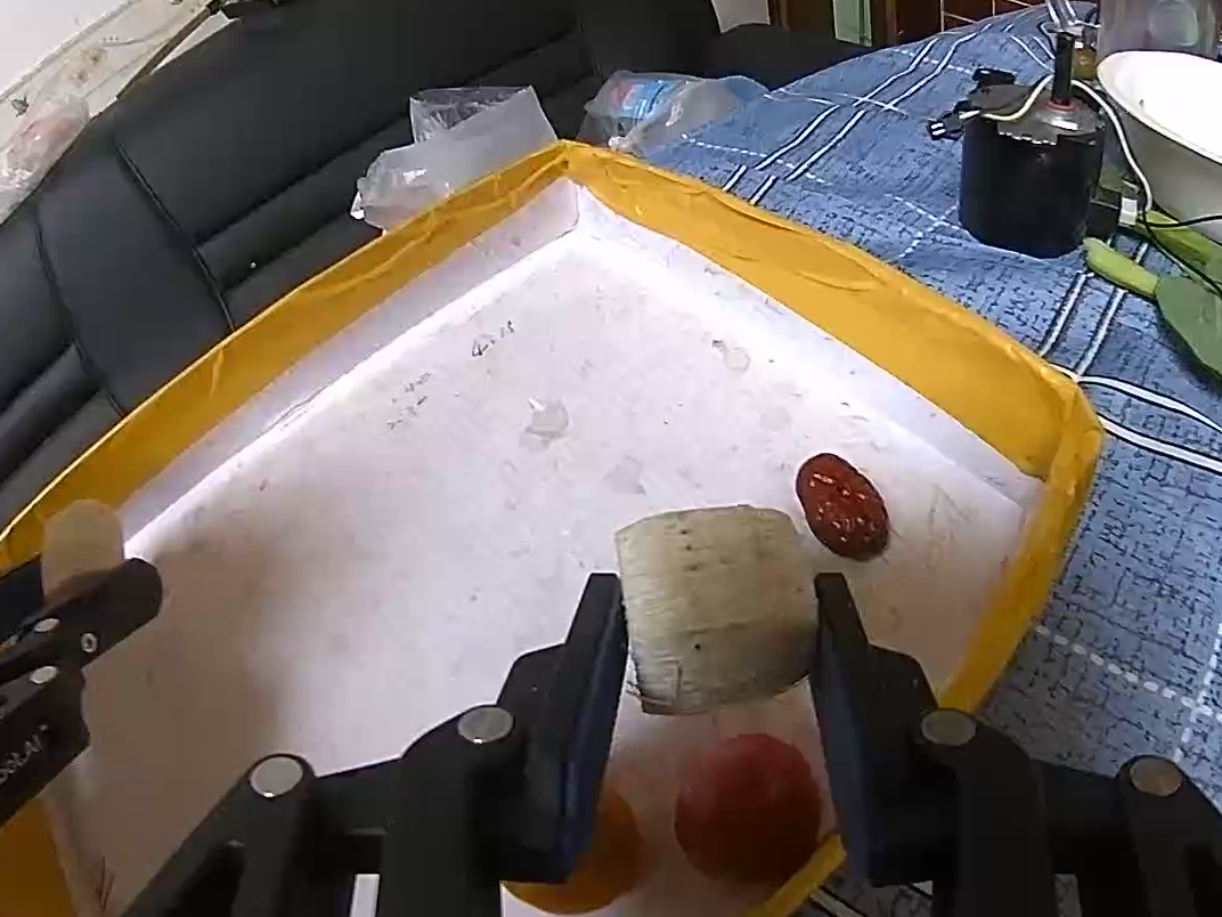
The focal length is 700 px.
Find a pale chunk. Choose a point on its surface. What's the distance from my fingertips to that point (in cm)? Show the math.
Where the fingertips would meet: at (715, 613), depth: about 12.9 cm
Pale chunk: at (714, 617), depth: about 10.0 cm
Ahead = object depth - fingertip depth = 10.0 - 12.9 = -2.9 cm
Right of the fingertips: about -0.1 cm
Down from the fingertips: about -0.8 cm
Total distance = sqrt(ahead^2 + right^2 + down^2) = sqrt((-2.9)^2 + (-0.1)^2 + (-0.8)^2) = 3.0 cm
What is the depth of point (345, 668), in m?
0.17
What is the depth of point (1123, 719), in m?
0.14
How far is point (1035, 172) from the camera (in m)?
0.23
